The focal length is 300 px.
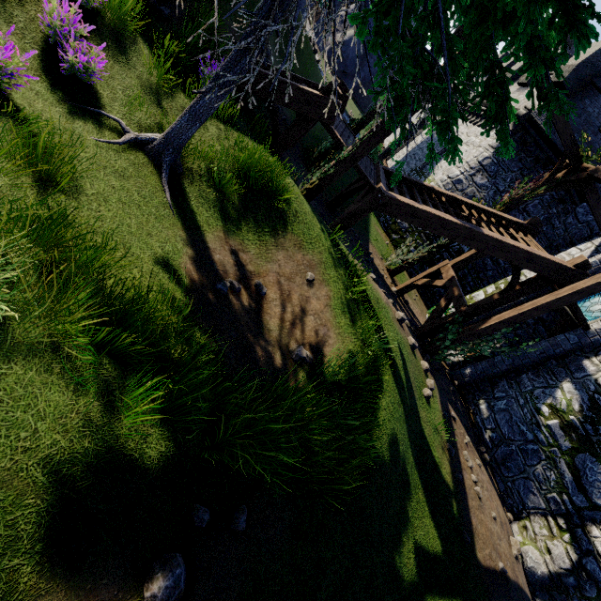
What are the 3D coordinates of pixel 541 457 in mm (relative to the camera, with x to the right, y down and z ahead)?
(7421, 4846, 9258)

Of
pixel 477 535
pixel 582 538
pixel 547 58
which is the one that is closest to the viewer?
pixel 547 58

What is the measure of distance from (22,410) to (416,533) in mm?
6431

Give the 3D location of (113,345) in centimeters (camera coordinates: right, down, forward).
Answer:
(-172, 41, 276)

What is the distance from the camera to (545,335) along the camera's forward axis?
35.9ft

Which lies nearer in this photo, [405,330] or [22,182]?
[22,182]

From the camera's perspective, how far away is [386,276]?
1376 centimetres

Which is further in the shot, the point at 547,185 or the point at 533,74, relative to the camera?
the point at 547,185

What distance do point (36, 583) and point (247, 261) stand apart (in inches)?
167

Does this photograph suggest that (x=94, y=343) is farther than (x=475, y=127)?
No

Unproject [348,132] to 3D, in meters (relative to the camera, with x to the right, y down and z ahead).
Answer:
(1.55, -5.36, 9.62)

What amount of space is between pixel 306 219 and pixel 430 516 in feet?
21.5

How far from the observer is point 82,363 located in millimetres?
2482

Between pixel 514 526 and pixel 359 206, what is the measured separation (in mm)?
10951

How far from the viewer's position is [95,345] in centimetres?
264

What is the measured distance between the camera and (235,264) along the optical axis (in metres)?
5.01

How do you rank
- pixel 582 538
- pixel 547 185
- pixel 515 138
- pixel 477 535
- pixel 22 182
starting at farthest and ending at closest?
pixel 515 138, pixel 547 185, pixel 582 538, pixel 477 535, pixel 22 182

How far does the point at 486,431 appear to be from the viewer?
10.2 meters

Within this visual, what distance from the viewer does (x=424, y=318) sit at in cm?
1570

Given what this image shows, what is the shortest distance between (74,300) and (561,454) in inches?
494

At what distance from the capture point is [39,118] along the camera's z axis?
11.1ft

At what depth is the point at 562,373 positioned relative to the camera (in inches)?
383

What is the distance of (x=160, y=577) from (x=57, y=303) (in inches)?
89.4
